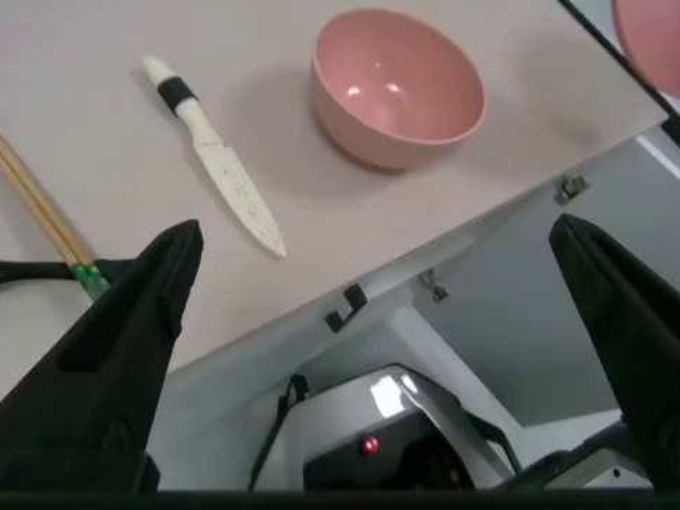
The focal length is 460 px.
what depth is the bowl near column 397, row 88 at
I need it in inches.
About 17.2 inches.

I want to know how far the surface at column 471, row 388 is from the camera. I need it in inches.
That's 46.6 inches.

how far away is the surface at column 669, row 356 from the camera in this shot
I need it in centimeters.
Its depth is about 8.2 centimeters.

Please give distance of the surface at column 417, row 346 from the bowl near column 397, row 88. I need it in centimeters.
Approximately 84.5 centimeters.

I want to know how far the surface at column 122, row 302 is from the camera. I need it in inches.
Its depth is about 3.8 inches.

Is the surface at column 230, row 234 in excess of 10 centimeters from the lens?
yes

